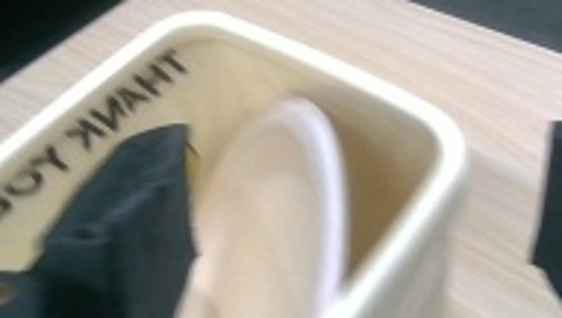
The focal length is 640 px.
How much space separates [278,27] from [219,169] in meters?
0.22

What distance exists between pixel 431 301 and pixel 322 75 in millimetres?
98

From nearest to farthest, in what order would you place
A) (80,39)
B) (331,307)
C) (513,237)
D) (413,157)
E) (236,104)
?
(331,307) < (413,157) < (236,104) < (513,237) < (80,39)

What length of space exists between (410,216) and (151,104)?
0.15 meters

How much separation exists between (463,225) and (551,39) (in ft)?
3.75

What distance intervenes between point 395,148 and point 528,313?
0.461 feet

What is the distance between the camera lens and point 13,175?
26.1 cm

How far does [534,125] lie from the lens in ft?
1.33

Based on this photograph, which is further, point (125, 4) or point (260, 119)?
point (125, 4)

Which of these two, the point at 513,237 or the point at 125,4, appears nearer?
the point at 513,237

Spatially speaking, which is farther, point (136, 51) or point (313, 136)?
point (136, 51)

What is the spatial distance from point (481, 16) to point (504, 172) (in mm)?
1158

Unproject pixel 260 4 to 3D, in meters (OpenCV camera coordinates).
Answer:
(-0.017, -0.134, 0.548)

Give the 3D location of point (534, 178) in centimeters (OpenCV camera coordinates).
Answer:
(15.2, 1.1, 37.9)

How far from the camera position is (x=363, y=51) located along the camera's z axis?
48.3 centimetres

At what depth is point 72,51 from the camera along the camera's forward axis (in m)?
0.55

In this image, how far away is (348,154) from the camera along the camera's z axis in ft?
0.90

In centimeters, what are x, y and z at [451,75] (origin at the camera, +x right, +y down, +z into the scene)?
(12.2, -6.0, 44.9)

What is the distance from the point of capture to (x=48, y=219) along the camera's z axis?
284 mm

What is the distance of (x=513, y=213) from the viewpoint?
1.200 ft

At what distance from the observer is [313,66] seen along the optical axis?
257mm

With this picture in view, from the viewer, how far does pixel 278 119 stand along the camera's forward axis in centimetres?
28.3

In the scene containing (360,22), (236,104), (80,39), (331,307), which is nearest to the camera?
(331,307)
